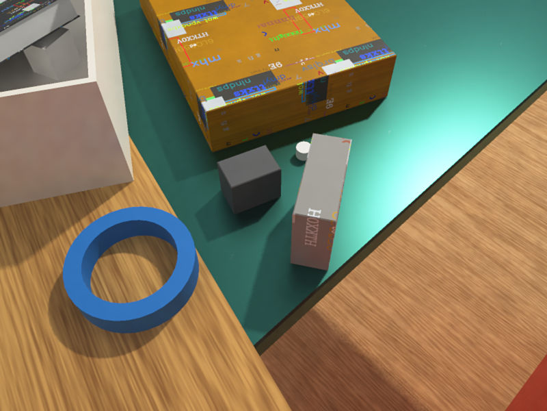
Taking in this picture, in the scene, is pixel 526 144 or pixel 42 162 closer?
pixel 42 162

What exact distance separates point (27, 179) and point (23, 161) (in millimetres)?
24

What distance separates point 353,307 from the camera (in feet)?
4.00

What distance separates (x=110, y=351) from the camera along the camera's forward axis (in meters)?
0.37

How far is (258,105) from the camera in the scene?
1.536 feet

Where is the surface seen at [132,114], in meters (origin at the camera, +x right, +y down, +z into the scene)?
(-0.151, -0.098, 0.525)

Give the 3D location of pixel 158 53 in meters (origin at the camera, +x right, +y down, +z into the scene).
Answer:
(-0.137, -0.181, 0.586)

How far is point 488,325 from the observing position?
118.9 centimetres

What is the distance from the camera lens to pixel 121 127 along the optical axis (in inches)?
18.15

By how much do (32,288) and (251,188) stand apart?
199mm

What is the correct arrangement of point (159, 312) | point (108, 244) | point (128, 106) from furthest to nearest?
1. point (128, 106)
2. point (108, 244)
3. point (159, 312)

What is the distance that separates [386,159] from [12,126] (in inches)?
13.11

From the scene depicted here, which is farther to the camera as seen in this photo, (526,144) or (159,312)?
(526,144)

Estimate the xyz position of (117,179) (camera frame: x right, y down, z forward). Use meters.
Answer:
(-0.147, -0.025, 0.462)

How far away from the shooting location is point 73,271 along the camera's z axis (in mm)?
385

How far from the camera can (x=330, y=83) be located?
19.15 inches

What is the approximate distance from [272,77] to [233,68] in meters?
0.04

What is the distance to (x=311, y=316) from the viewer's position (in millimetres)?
1206

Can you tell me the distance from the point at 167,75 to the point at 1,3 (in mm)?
195

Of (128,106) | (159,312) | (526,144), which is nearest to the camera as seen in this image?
(159,312)

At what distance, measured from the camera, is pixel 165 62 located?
1.891 feet

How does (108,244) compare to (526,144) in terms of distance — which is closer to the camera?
(108,244)

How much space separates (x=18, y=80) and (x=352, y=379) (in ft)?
2.98
